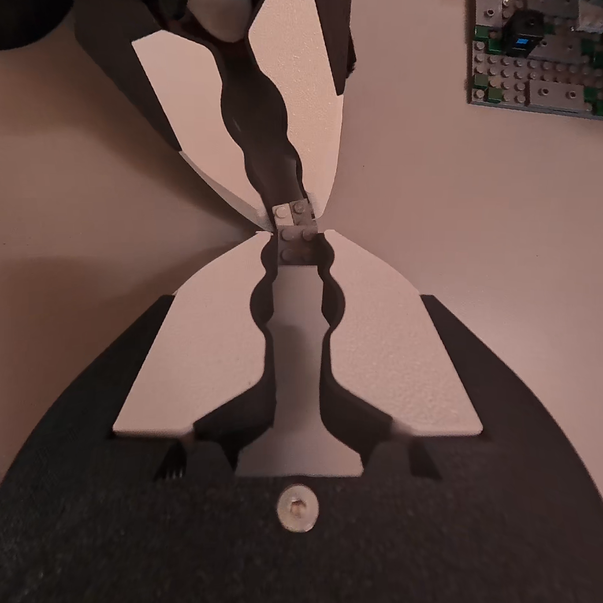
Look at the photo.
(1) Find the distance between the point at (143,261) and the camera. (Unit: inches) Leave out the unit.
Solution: 7.1
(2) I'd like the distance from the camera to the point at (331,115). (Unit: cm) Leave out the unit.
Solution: 13.3
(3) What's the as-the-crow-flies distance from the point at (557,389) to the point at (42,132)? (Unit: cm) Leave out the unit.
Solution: 30.3
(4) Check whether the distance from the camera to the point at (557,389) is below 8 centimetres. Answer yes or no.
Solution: no
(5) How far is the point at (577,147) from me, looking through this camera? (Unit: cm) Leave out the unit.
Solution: 19.9
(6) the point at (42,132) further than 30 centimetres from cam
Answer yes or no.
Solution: no
